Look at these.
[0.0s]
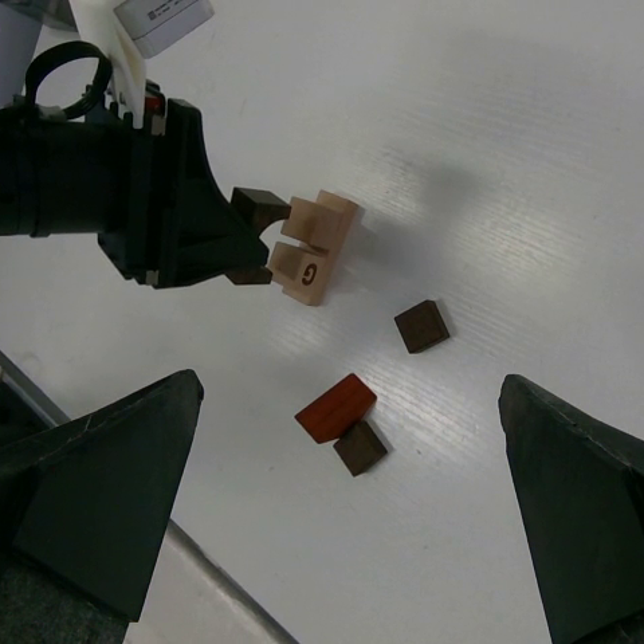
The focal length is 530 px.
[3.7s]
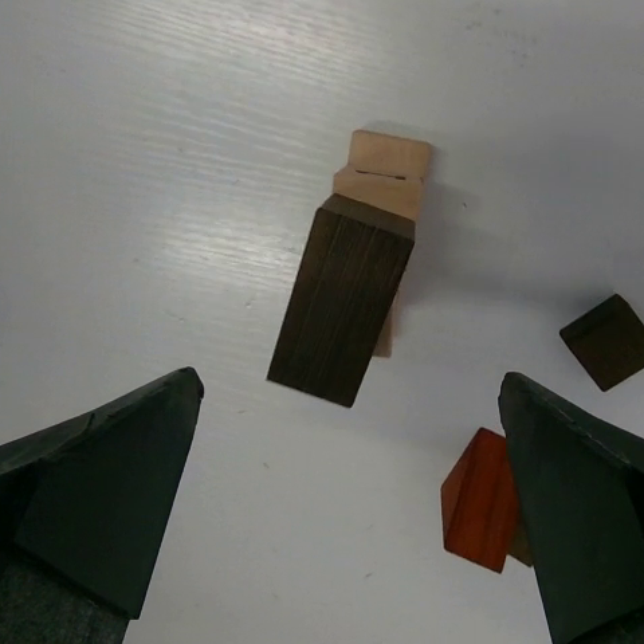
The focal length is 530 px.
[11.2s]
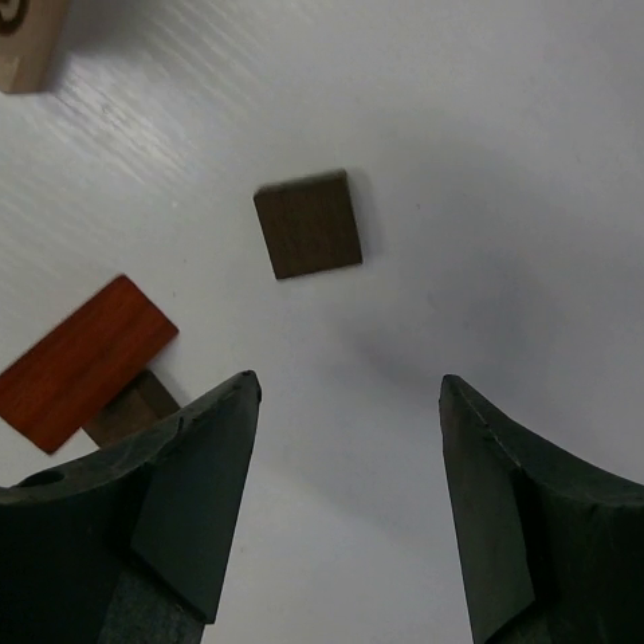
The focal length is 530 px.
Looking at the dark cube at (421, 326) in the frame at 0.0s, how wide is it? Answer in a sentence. I'd estimate 32 mm.
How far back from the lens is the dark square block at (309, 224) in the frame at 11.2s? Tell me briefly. Around 167 mm.
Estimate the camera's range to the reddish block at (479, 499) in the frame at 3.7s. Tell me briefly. Depth: 242 mm.
